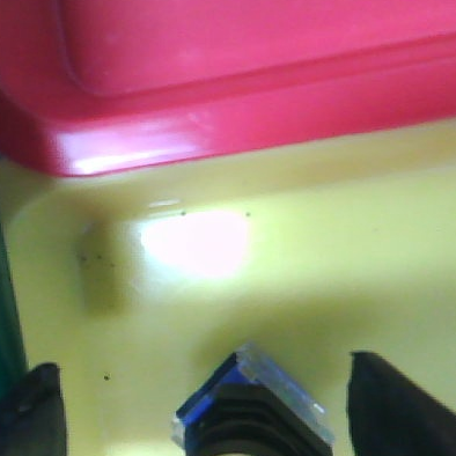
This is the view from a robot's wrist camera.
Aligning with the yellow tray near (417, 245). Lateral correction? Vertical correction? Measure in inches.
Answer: right by 2.4 and up by 0.5
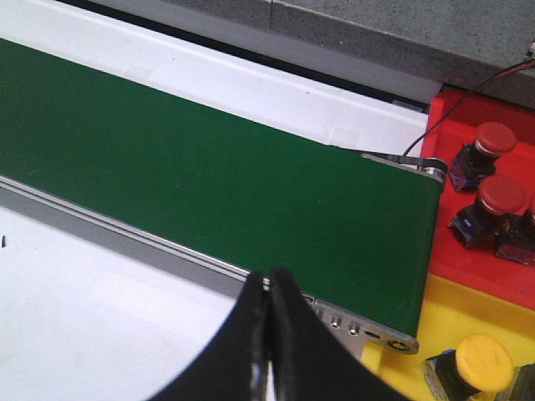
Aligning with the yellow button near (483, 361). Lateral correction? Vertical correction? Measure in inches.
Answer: right by 5.7 and down by 5.3
